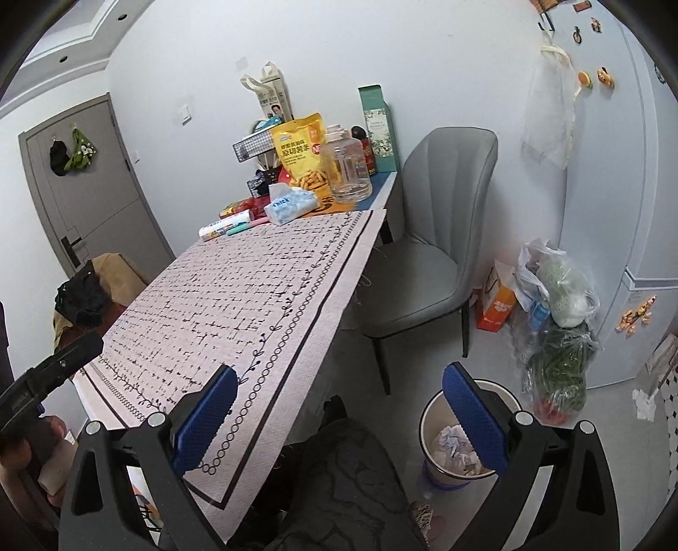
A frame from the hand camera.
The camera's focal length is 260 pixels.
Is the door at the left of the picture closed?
Yes, the door is closed.
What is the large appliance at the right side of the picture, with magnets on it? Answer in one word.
Refrigerator
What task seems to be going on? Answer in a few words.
Handling the tablecloth, perhaps straightening it
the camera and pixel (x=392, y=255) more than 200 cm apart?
no
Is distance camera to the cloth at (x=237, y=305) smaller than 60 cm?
yes
